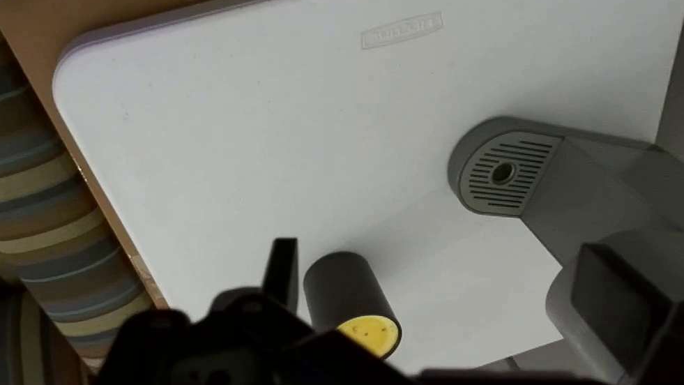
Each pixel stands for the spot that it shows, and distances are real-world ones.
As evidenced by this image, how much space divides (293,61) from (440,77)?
0.479 ft

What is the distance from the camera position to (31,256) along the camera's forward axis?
57.1 cm

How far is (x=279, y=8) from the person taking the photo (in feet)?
1.41

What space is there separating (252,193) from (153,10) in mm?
189

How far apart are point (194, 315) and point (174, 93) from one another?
27.4 centimetres

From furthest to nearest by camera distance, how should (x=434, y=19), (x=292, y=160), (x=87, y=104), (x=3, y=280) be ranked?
(x=3, y=280) → (x=292, y=160) → (x=434, y=19) → (x=87, y=104)

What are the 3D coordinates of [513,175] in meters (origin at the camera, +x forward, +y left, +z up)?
(0.545, -0.183, 0.018)

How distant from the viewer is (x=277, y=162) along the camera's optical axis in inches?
19.97

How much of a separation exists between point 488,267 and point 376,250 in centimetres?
17.1

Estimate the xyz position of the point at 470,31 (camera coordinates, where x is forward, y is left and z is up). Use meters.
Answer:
(0.484, -0.121, 0.152)

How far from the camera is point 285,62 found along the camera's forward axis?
0.46 meters

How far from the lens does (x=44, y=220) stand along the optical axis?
551 mm

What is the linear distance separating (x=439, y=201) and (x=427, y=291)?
5.73 inches

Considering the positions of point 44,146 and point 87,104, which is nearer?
point 87,104

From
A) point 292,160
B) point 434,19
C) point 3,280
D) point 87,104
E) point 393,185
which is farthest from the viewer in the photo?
point 3,280

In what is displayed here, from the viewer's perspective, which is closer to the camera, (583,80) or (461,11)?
(461,11)

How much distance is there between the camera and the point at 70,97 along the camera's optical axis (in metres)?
0.43

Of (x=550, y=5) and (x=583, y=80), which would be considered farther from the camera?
(x=583, y=80)

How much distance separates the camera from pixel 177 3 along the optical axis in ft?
1.47

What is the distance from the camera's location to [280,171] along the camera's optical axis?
1.689 ft

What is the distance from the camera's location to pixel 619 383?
1.109 ft

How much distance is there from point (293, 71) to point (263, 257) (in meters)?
0.22

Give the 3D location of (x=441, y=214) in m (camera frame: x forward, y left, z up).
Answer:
(0.601, -0.116, -0.026)
